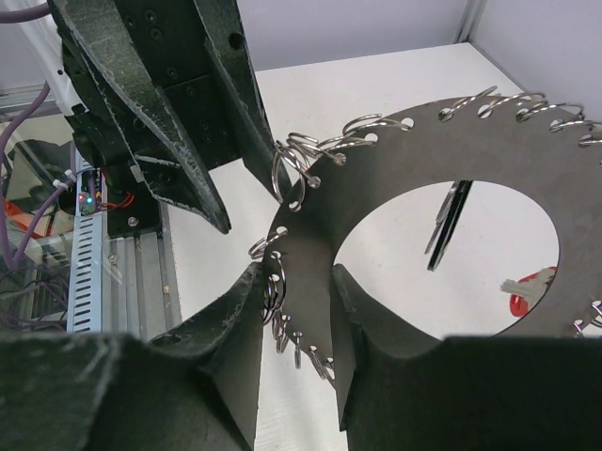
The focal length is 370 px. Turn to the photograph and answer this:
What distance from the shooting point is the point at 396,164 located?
0.114 m

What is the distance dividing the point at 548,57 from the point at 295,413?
2.509ft

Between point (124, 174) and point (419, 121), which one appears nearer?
point (419, 121)

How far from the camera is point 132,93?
154mm

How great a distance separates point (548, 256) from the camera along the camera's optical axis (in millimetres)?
492

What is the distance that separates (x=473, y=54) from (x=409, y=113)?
85.0cm

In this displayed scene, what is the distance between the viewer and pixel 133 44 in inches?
6.19

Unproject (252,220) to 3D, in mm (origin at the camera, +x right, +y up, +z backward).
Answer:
(-69, 11, -511)

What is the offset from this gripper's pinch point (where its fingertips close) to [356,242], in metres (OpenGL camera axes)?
(0.075, -0.002, -0.346)

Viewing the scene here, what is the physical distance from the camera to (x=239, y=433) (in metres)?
0.077

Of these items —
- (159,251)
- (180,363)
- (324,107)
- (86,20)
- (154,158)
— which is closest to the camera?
(180,363)

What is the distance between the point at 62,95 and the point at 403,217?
44.9cm

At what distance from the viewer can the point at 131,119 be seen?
0.597ft

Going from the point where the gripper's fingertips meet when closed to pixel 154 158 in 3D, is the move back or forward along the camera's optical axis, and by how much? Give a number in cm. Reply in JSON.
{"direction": "forward", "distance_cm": 3.7}

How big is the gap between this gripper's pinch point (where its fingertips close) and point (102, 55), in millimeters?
123

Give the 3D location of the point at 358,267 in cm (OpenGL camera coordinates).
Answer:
(7.3, -5.1, -47.3)

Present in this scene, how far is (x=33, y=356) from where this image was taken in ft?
0.108

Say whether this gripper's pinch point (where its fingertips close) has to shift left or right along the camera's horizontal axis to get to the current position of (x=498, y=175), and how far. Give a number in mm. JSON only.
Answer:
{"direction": "right", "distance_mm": 63}

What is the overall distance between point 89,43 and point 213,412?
159mm

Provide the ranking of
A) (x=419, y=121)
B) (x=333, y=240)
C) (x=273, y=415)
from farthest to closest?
1. (x=273, y=415)
2. (x=333, y=240)
3. (x=419, y=121)

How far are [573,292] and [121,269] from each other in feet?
1.526

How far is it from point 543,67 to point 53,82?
0.813 metres

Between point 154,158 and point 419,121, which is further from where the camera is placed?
point 154,158

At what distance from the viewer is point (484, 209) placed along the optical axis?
53.7 cm

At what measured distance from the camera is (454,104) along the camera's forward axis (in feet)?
0.346

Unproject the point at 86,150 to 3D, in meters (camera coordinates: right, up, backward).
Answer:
(-0.262, 0.094, -0.440)

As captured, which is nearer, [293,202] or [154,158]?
[293,202]
